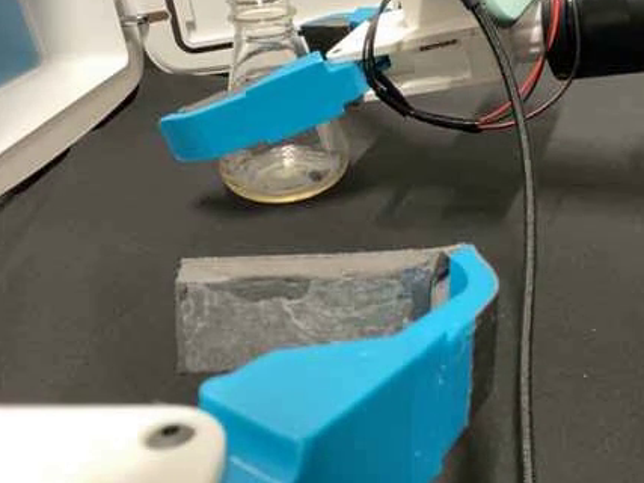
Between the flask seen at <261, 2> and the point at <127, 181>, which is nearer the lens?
flask seen at <261, 2>

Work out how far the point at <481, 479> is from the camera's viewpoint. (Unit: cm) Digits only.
22.4

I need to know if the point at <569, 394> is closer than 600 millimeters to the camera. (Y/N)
Y.

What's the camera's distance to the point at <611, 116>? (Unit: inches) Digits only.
17.4

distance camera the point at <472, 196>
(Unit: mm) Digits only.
377

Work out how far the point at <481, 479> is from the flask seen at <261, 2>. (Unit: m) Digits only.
0.265

